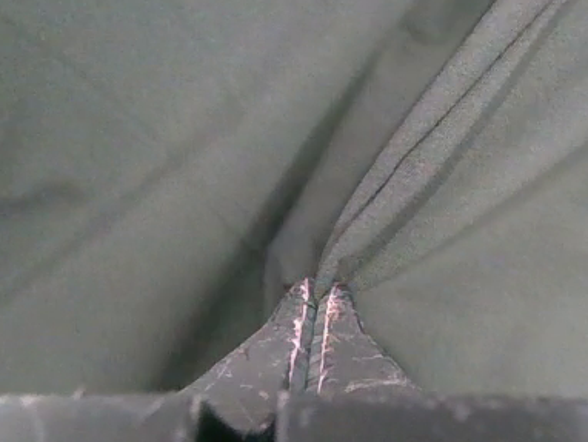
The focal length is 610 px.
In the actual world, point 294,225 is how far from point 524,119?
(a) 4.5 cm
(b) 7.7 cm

(b) 7.7 cm

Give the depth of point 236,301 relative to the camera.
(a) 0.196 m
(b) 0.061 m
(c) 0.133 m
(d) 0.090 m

(a) 0.196 m

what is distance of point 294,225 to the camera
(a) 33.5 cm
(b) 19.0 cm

(b) 19.0 cm

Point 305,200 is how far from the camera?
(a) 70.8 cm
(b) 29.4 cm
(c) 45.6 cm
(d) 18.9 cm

(d) 18.9 cm

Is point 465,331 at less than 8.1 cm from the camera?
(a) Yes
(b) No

(b) No

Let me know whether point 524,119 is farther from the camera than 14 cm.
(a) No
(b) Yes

(b) Yes

